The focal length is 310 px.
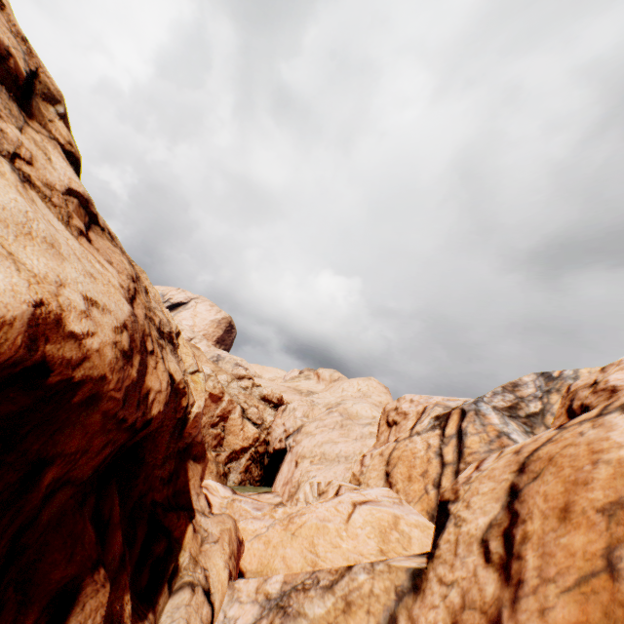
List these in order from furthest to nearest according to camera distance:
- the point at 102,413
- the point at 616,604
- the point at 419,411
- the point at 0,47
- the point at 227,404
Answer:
the point at 227,404 → the point at 419,411 → the point at 0,47 → the point at 102,413 → the point at 616,604

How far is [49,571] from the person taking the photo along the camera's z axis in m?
4.97

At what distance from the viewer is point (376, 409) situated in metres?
32.4

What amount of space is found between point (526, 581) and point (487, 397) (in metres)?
13.7

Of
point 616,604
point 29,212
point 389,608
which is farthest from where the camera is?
point 389,608

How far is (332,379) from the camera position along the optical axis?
2168 inches

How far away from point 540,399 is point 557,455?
11473 mm

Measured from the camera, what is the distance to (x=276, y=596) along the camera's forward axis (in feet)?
30.7

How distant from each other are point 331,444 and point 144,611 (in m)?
19.2

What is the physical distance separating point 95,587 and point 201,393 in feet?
34.1

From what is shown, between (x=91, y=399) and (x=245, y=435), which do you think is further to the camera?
(x=245, y=435)

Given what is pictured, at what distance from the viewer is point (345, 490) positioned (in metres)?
18.6

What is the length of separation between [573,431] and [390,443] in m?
14.7

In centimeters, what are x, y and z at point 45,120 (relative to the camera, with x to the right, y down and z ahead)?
(-672, -483, 786)

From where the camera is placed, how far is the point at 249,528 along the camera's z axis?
16.5 m

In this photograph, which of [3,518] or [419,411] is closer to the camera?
[3,518]

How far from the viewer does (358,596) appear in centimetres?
851

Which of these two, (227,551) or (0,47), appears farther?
(227,551)

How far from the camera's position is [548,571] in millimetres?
5195

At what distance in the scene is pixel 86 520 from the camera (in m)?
5.99

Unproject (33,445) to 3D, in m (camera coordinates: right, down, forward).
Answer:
(-4.13, 1.98, 4.63)

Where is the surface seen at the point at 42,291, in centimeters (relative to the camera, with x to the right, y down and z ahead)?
(-382, -30, 442)

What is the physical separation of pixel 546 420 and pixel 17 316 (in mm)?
19646
